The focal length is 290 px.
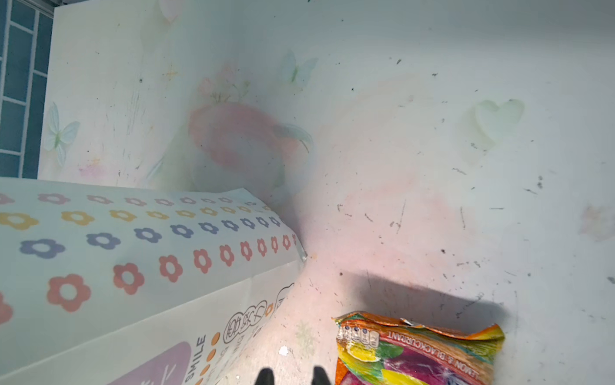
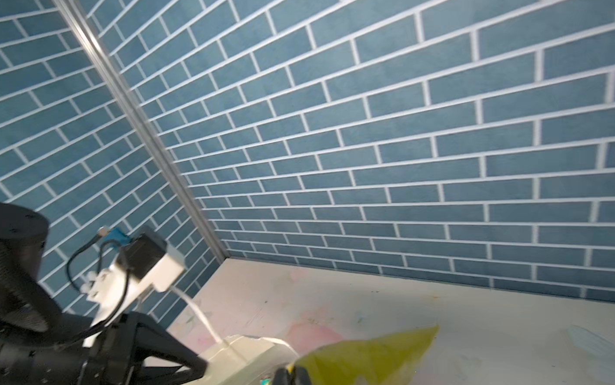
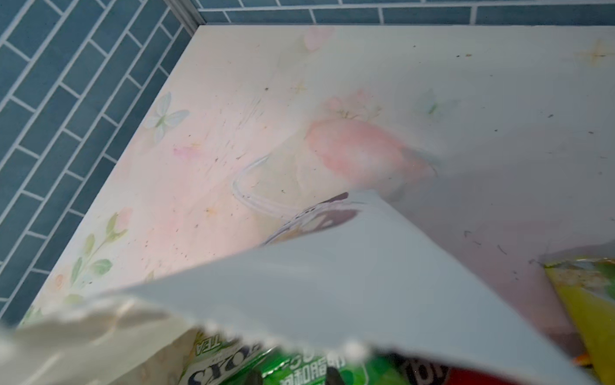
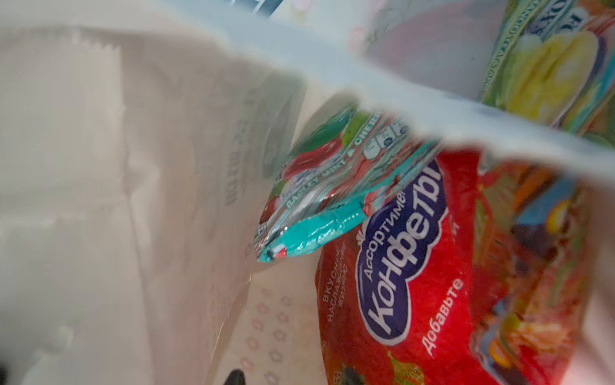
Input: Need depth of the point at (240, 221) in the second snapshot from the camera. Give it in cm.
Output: Roughly 87.2 centimetres.
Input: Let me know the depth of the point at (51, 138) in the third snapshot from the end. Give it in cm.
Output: Roughly 64.3 centimetres.
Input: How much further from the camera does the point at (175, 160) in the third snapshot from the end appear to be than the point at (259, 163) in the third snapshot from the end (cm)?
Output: Roughly 16.1 centimetres.
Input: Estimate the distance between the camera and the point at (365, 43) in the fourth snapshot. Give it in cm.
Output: Roughly 33.2 centimetres.
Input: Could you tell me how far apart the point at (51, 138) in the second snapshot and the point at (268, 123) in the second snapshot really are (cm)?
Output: Roughly 50.7 centimetres.
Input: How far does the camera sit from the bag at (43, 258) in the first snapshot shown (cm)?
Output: Roughly 10.2 centimetres.
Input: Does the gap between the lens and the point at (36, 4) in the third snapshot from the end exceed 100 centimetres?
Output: No.
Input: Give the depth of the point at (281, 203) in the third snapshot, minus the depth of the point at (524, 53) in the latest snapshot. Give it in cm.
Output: 19.8 centimetres.
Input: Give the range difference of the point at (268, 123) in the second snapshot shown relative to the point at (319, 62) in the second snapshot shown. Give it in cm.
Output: Roughly 11.9 centimetres.
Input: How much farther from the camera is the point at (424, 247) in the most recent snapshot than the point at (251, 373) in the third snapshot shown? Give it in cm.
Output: 6.4 centimetres.
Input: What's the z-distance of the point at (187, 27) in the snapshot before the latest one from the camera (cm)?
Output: Roughly 68.3 centimetres.
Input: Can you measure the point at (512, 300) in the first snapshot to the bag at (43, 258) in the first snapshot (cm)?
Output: Roughly 30.4 centimetres.
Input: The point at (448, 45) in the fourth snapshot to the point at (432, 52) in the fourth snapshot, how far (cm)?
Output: Roughly 1.4 centimetres.
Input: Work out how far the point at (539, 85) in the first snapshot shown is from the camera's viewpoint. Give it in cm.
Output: Roughly 25.1 centimetres.
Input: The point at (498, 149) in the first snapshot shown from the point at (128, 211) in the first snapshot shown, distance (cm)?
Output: Roughly 27.9 centimetres.
